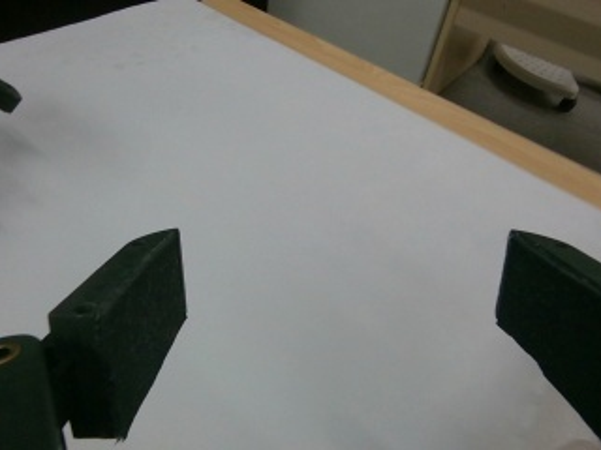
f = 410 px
What's the depth to the spot at pixel [447, 205]? [centimeters]
Looks like 35.1cm.

What's the depth to the spot at pixel [363, 351]? [centimeters]
Looks like 25.6cm.

What's the depth to the spot at pixel [10, 239]? [centimeters]
Looks like 28.7cm.

What's the depth to the spot at pixel [130, 45]? [centimeters]
Looks like 48.0cm.

